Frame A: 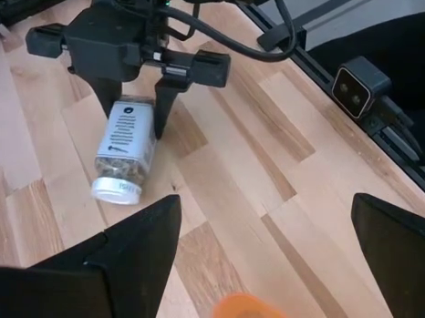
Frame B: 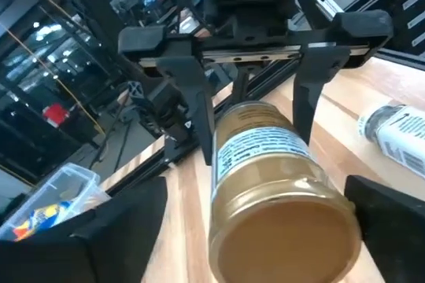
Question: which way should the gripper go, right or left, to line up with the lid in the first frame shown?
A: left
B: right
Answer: A: left

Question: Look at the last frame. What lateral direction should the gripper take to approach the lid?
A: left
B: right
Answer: B: right

